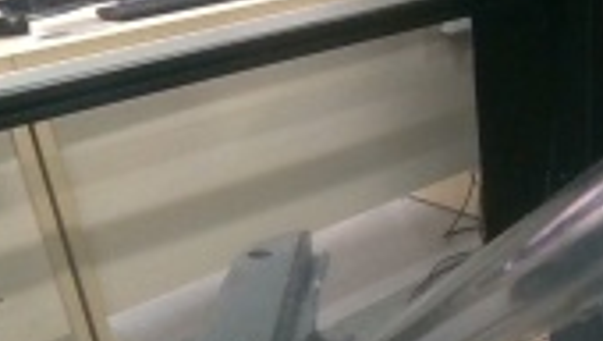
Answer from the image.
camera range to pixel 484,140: 138 centimetres
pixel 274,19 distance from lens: 117 centimetres
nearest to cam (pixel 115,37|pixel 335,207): pixel 115,37
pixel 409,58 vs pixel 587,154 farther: pixel 409,58
